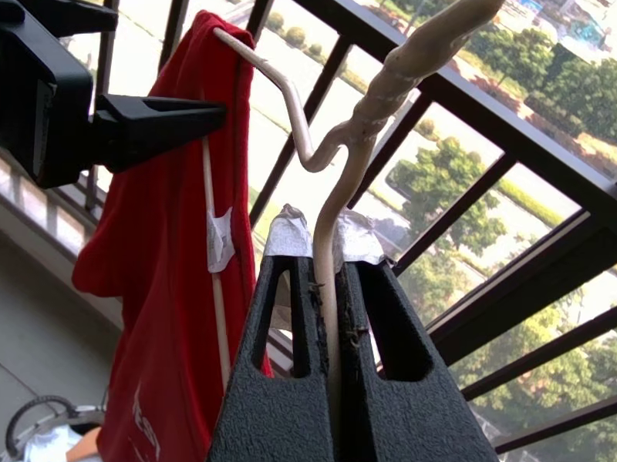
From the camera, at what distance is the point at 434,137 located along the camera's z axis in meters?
0.58

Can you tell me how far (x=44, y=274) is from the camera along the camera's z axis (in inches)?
44.26

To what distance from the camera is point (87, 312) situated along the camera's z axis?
1.11m

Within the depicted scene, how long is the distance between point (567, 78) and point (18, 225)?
0.99 meters

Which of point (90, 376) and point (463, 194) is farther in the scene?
point (90, 376)

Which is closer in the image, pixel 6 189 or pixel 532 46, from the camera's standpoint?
pixel 532 46

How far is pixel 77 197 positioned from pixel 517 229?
80.1cm

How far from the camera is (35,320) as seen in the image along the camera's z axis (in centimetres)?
106.8

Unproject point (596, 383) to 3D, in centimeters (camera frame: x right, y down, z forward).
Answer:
(36.0, 19.2, 65.4)

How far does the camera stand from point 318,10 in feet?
1.80

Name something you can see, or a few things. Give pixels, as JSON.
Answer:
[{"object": "hanger", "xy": [275, 81]}]

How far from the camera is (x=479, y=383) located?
0.74 metres

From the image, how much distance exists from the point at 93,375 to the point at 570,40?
102.0 cm

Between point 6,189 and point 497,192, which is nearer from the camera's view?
point 497,192

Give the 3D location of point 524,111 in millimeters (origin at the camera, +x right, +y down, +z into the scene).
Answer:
(213, -119, 522)

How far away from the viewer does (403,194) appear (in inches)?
25.29

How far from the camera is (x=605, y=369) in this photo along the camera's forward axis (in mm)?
636

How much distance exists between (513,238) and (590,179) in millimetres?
120
